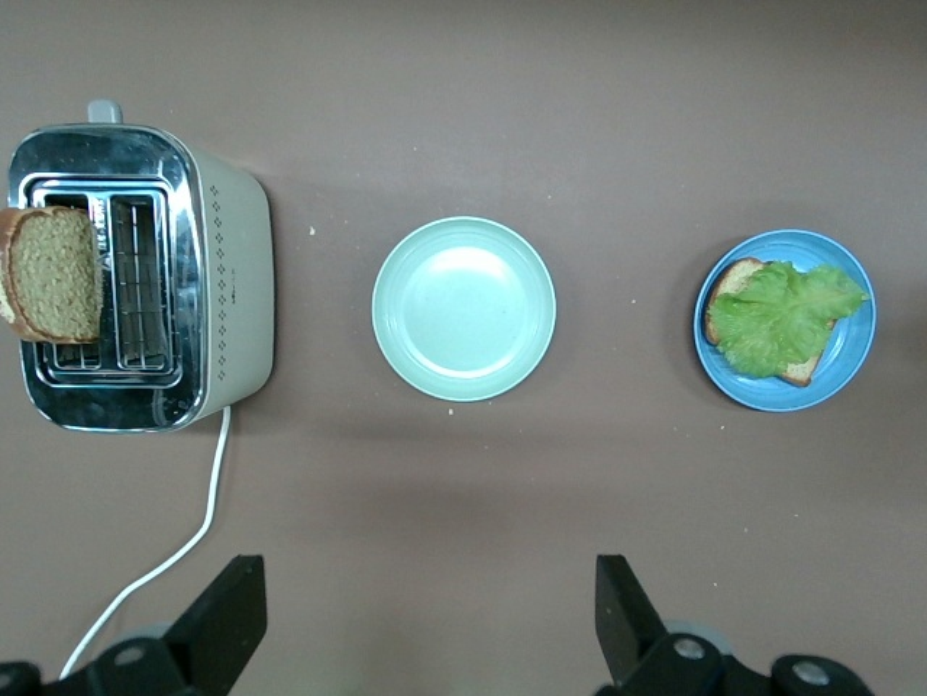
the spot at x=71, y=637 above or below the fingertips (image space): below
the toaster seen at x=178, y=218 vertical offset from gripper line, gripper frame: up by 145 mm
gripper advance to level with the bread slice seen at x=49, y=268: 274 mm
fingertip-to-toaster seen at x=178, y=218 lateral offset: left by 220 mm
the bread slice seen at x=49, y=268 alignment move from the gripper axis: left by 313 mm; up by 104 mm
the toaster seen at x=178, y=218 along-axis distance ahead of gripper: 292 mm
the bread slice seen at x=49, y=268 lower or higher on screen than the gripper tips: higher
